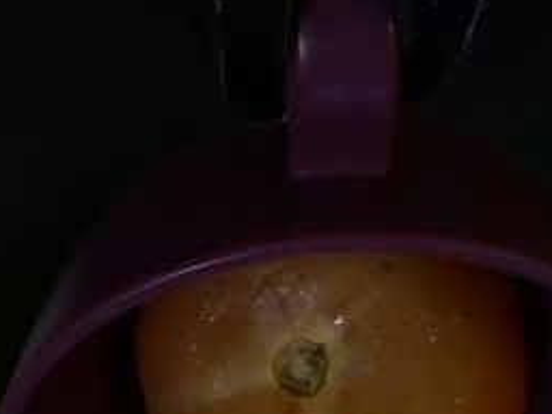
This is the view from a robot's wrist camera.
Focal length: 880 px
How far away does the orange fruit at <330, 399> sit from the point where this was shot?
Looks like 5.0 in.

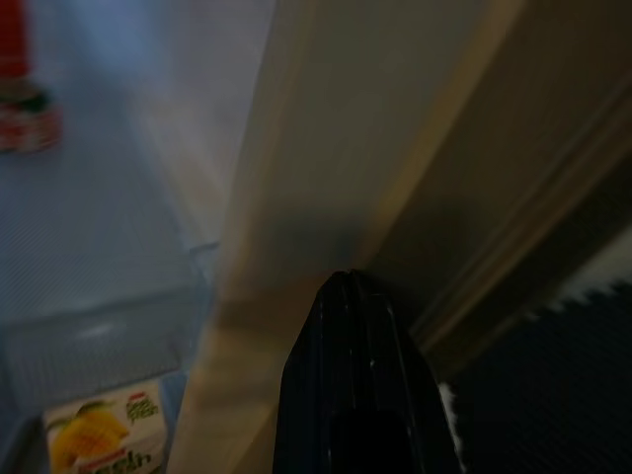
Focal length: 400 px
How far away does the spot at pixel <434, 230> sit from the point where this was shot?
Looks like 3.4 in.

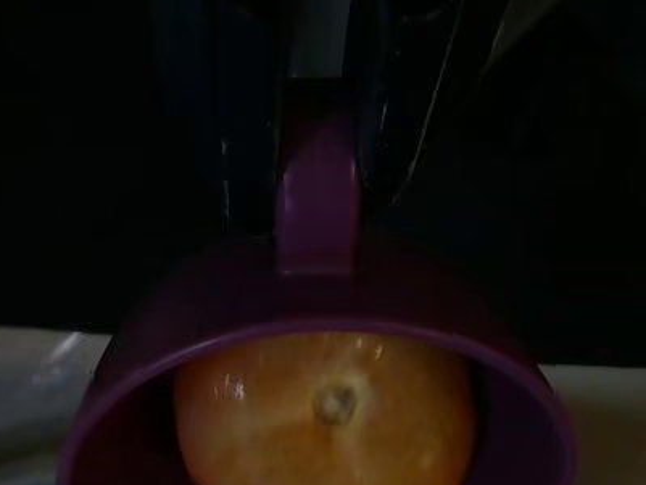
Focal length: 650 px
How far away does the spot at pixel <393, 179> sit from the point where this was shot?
Looks like 3.4 in.

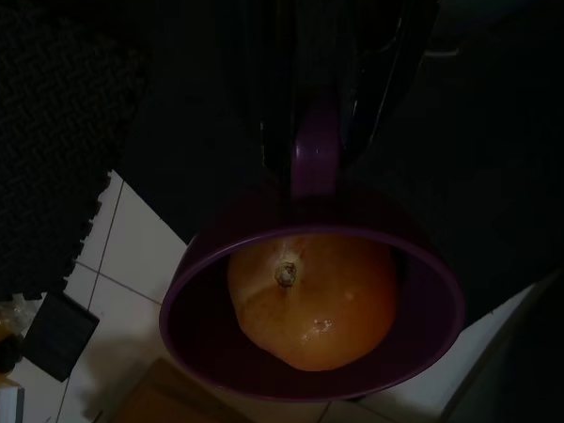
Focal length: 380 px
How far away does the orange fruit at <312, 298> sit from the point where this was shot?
Looks like 5.1 in.

